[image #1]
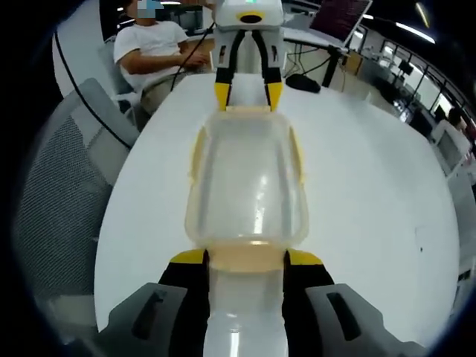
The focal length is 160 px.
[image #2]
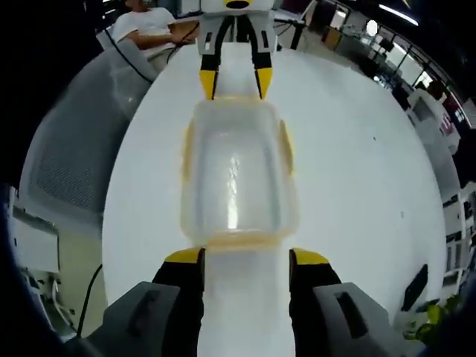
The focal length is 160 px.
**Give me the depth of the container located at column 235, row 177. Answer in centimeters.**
22.2

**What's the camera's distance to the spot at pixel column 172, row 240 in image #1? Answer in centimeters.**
16.2

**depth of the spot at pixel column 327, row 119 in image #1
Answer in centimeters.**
28.6

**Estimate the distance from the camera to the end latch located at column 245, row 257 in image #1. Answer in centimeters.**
11.1

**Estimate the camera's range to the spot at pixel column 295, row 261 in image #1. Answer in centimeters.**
8.9

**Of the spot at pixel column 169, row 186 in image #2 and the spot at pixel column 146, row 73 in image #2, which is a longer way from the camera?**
spot at pixel column 146, row 73 in image #2

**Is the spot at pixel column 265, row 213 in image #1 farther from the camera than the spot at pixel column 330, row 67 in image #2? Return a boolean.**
false

